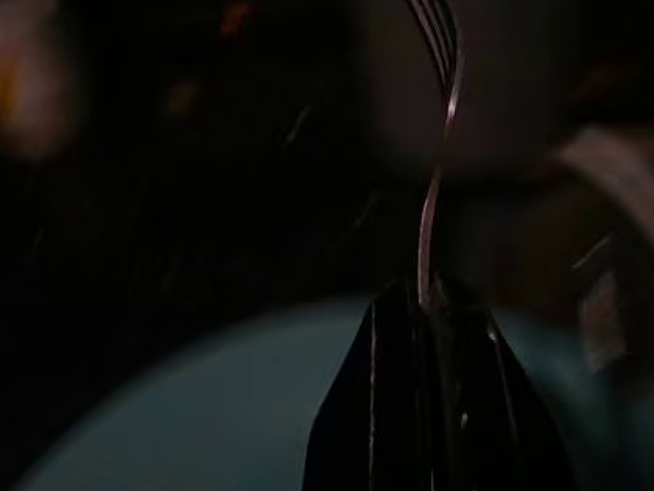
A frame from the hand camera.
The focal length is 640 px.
Hey, which is nearer the camera, the spot at <564, 192> or the spot at <545, 52>?
=> the spot at <545, 52>
I need to know if the spot at <120, 332> is closer than 4 in to the camera. Return a boolean.
=> false
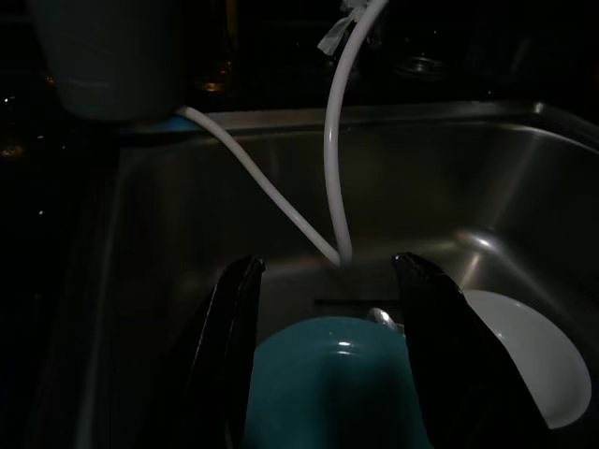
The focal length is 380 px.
Hey, which is nearer the camera, the metal utensil at <382, 320> or the teal bowl at <332, 383>?
=> the teal bowl
I need to know if the spot at <409, 67> is closer than 10 in to the camera. Return a boolean.
=> false
